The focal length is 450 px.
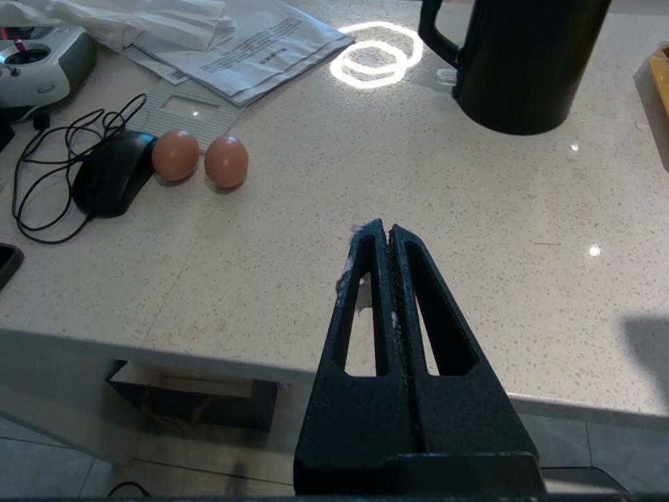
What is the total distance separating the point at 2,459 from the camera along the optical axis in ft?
4.01

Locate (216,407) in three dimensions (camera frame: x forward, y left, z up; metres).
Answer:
(1.092, 0.286, -0.379)

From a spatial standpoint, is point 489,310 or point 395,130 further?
point 395,130

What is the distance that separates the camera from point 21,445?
124.3cm

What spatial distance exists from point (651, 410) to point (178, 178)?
1.538ft

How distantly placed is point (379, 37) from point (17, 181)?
1.624 feet

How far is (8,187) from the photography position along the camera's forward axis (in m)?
0.50

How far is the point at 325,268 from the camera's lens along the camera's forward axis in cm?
41.7

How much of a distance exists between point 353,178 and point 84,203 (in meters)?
0.27

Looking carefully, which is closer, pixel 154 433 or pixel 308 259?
pixel 308 259

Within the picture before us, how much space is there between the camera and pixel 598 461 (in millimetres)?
1063

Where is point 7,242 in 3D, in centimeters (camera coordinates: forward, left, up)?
(45.5, 32.6, 0.9)

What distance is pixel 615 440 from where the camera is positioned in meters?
1.09

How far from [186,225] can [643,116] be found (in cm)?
53.8

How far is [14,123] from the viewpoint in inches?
21.69

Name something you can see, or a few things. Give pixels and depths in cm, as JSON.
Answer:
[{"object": "black kettle", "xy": [518, 62], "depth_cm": 45.8}]

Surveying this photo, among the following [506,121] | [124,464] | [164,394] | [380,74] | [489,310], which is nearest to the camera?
[489,310]

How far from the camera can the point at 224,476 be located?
1171 mm
